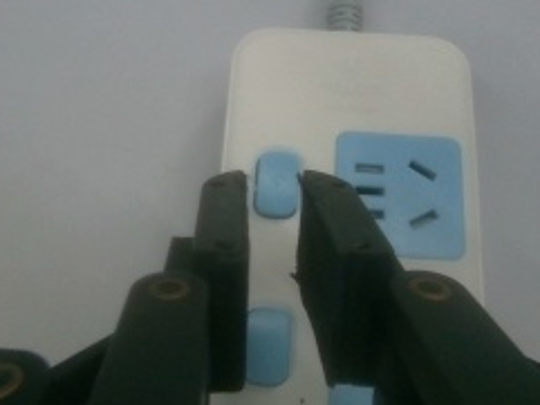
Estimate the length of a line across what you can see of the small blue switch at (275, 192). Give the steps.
True size ≈ 1.9 cm
Edges: (273, 218), (279, 151)
Apparent size = √((279 - 273)² + (218 - 151)²) = 67 px
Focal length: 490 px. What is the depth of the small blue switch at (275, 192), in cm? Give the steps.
Depth = focal length · true size / apparent size = 490 · 1.9 / 67 = 13.9 cm
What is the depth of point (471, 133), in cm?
13.6
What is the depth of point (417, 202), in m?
0.13
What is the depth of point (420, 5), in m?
0.18
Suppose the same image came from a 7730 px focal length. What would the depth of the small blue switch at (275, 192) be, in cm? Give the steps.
Depth = focal length · true size / apparent size = 7730 · 1.9 / 67 = 219.2 cm
